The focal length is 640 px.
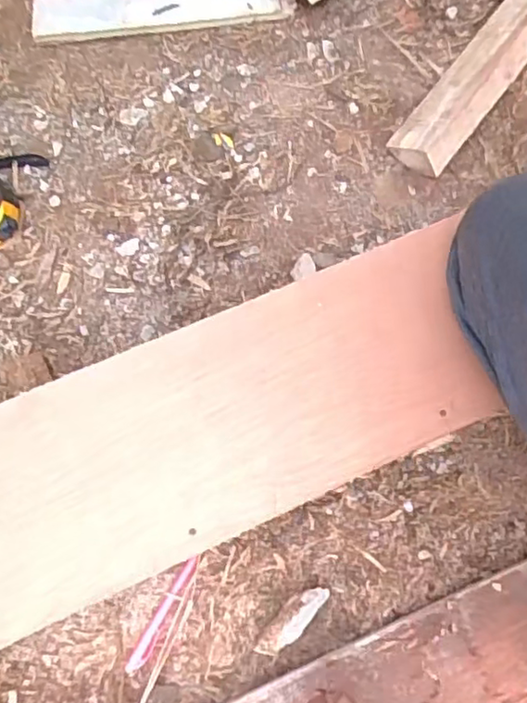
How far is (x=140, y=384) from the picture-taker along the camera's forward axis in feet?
1.85

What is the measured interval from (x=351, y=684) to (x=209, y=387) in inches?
11.12

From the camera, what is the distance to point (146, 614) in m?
0.61

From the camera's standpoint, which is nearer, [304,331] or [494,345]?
[494,345]

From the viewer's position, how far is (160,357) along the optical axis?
57.4cm

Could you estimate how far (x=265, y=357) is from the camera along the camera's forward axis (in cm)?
57.6

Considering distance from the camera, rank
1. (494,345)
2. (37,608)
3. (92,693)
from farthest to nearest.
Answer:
(92,693)
(37,608)
(494,345)

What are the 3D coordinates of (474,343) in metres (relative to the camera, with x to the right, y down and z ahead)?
(0.171, -0.007, 0.511)

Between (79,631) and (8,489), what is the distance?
0.16 m

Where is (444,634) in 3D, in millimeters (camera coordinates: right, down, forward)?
(157, 245, 558)

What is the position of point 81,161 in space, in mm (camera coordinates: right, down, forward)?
(-208, -218, 742)

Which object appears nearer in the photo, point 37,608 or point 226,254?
point 37,608

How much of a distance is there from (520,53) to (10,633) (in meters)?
0.74

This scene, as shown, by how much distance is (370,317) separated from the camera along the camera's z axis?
0.58 metres

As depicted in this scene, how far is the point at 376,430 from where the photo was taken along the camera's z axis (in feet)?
1.80

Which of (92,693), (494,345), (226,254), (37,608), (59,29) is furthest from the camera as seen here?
(59,29)

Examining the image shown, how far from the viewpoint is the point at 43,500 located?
0.54 metres

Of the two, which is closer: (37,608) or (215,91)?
(37,608)

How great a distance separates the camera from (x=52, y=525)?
53.8 cm

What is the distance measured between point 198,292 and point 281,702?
15.27 inches

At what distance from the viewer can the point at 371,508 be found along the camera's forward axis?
616mm

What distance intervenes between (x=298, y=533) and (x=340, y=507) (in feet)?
0.15

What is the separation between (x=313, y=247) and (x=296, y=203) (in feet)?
0.19
